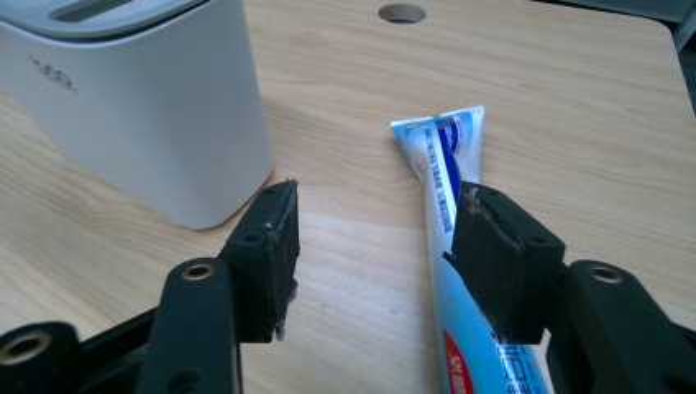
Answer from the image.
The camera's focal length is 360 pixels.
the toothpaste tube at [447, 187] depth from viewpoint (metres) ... 0.167
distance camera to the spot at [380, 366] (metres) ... 0.153
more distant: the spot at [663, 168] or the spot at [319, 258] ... spot at [663, 168]
